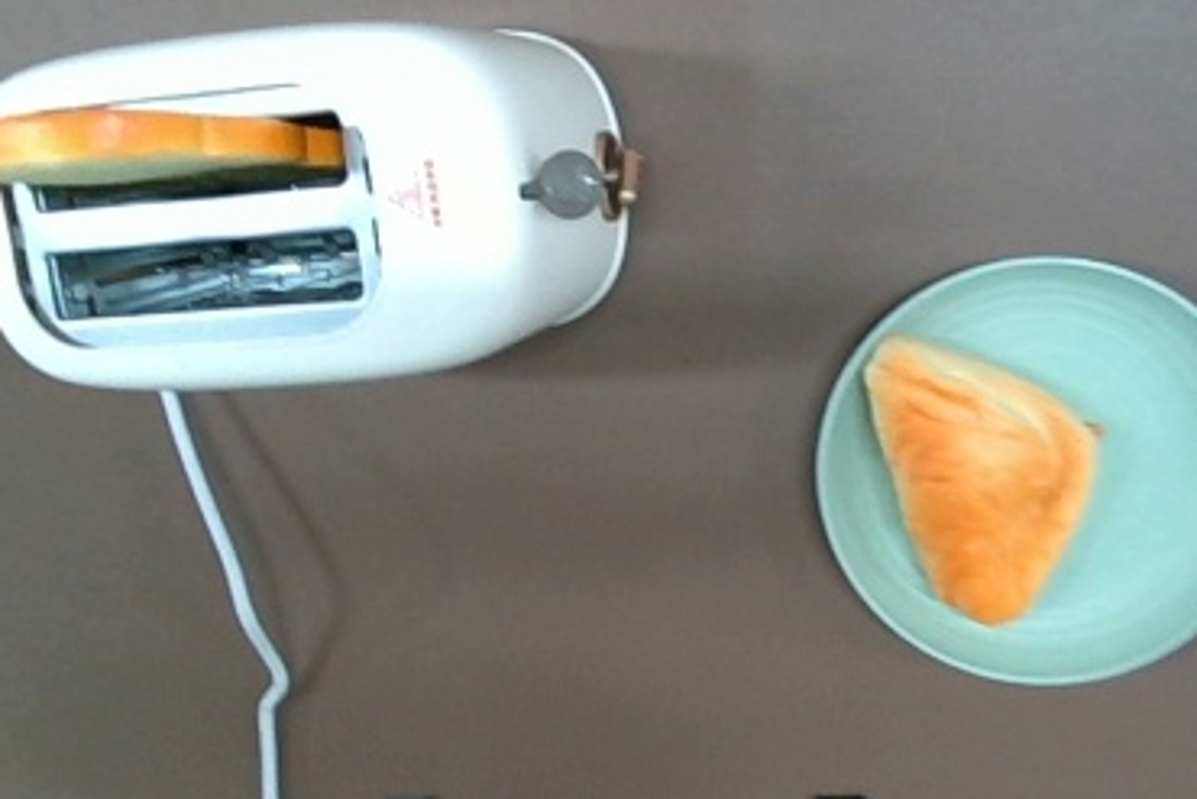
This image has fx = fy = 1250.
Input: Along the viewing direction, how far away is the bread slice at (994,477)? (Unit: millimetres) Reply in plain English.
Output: The camera is separated from the bread slice at (994,477) by 531 mm.
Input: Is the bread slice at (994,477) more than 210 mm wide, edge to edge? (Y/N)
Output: N
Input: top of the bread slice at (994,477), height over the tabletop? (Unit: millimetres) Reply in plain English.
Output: The top of the bread slice at (994,477) is 49 mm above the tabletop.
